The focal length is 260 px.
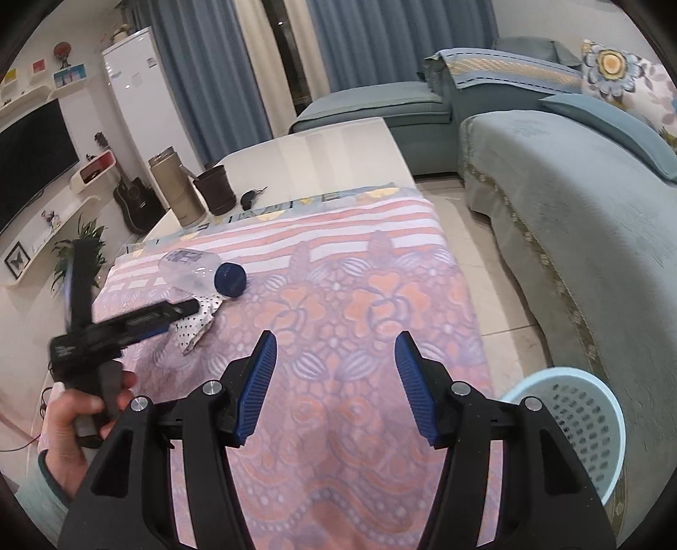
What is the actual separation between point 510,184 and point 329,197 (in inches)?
20.15

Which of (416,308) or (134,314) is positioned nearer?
(134,314)

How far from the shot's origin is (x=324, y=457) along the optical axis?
15.2 centimetres

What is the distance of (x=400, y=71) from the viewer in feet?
5.03

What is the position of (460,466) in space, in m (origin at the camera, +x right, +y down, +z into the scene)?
(0.029, 0.046, 0.044)

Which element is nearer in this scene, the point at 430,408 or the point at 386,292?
the point at 430,408

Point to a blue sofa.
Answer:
(571, 203)

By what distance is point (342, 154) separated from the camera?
59.8cm

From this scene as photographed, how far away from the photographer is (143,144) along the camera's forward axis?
144.7 cm

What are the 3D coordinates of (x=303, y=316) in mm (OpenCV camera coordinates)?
(-34, 41, 251)

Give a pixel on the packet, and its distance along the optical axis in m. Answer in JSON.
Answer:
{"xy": [196, 325], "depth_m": 0.257}

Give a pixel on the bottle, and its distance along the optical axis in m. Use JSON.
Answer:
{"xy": [195, 270], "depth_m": 0.287}

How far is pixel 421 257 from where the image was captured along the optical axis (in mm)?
265

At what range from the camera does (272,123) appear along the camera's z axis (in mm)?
1868

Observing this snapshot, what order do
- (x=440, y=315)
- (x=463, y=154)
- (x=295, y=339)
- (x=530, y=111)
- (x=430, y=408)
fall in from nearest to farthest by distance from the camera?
(x=430, y=408) → (x=440, y=315) → (x=295, y=339) → (x=530, y=111) → (x=463, y=154)

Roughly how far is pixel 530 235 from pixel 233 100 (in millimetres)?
2266

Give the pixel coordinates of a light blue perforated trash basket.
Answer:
[583, 423]

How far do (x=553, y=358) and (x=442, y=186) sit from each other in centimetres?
93.0

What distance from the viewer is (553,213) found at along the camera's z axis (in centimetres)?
39.1

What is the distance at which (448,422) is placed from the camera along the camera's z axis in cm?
6.4

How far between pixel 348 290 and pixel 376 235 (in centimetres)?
8.9
